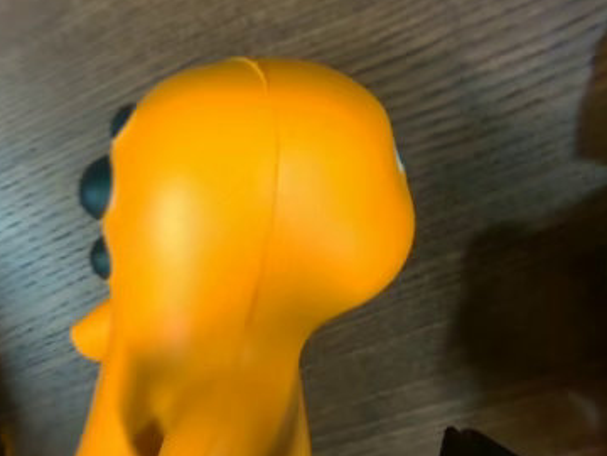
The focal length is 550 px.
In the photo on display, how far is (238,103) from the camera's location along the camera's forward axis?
101 mm

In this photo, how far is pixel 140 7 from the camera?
6.10 inches

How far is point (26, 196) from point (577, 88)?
162 millimetres

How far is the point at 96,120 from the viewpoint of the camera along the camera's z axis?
0.159 meters

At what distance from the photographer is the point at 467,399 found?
16.8 cm

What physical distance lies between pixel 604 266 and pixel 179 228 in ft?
0.407

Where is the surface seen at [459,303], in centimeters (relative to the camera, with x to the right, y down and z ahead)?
(4.5, 2.2, 16.5)

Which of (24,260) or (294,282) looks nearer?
(294,282)

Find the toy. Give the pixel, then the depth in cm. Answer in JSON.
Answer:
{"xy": [245, 252], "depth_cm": 10.1}

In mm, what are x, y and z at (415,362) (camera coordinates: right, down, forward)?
(33, 40, 167)

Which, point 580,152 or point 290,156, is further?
point 580,152

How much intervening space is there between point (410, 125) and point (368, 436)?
0.094 m

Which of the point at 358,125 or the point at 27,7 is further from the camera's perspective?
the point at 27,7

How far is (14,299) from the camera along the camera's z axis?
0.546 ft

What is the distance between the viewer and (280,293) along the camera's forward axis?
0.342 ft

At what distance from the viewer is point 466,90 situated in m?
0.157

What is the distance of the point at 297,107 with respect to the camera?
0.336ft

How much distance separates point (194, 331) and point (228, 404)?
1.5cm
